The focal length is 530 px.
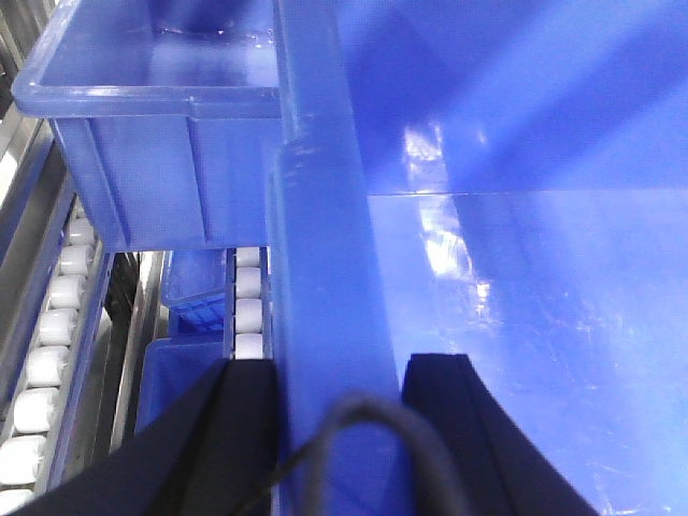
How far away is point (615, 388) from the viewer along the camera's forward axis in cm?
28.6

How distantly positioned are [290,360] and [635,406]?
250 mm

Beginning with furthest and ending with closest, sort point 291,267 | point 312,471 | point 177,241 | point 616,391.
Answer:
point 177,241
point 616,391
point 291,267
point 312,471

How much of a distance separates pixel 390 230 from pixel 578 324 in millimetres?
123

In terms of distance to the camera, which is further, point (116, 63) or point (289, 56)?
point (116, 63)

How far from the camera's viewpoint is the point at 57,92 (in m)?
0.348

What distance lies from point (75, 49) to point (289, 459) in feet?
1.334

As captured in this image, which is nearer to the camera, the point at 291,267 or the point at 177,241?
the point at 291,267

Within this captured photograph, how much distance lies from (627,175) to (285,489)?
0.329 meters

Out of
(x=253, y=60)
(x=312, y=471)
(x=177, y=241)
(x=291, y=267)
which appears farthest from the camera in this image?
(x=253, y=60)

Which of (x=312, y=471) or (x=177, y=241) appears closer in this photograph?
(x=312, y=471)

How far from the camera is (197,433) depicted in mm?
87

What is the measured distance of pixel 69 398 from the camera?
0.450 metres

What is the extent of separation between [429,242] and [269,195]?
7.65 inches

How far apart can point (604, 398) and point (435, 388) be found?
23.4 centimetres

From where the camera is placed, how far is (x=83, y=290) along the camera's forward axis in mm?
499

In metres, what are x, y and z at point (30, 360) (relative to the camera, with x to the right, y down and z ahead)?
(-0.266, 0.112, 0.473)

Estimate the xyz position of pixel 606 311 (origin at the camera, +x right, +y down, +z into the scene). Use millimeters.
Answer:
(160, 45, 311)

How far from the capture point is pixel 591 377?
28.9cm

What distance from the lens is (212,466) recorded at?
8.4 cm

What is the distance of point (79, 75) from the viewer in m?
0.400

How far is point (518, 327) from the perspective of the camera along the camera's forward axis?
0.302m

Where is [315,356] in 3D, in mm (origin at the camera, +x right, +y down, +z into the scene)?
(-3, 25, 110)
